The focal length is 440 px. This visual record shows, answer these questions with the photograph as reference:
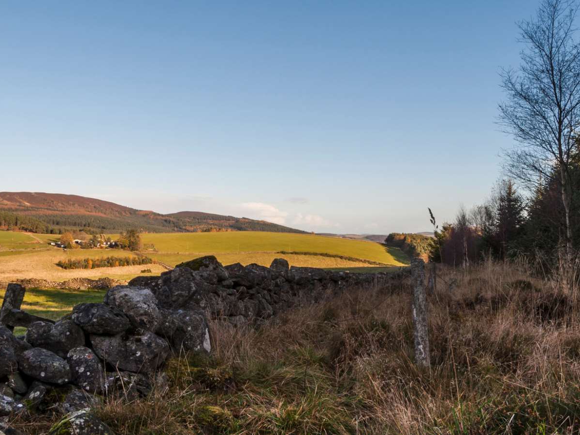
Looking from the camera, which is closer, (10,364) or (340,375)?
(10,364)

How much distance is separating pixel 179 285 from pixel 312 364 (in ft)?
9.14

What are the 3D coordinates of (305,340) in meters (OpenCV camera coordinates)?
(0.22, 1.78, 6.40)

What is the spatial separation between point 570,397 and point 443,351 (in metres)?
1.88

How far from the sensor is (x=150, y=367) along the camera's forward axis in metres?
4.29

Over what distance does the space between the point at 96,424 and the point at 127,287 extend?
218 cm

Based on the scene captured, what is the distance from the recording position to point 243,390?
14.1ft

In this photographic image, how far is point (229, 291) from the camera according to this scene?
8.27 meters

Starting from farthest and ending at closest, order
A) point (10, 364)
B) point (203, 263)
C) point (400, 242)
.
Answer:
point (400, 242)
point (203, 263)
point (10, 364)

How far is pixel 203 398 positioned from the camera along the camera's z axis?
12.6 feet

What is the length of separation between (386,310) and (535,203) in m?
17.8

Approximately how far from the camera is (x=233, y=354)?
5.13 metres

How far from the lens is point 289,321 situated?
25.5 feet

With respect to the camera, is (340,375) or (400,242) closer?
(340,375)

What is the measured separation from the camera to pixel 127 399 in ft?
11.9

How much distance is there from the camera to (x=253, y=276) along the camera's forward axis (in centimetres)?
906

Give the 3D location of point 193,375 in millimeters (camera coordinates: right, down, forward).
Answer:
(-967, 1586, 4429)

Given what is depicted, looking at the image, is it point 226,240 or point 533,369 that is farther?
point 226,240

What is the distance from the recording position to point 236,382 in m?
4.45

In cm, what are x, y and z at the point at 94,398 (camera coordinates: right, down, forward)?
(-160, 148, 360)

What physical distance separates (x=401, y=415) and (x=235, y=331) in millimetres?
3512

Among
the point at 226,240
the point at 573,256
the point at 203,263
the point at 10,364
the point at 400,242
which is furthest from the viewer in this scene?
the point at 400,242

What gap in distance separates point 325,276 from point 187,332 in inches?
286
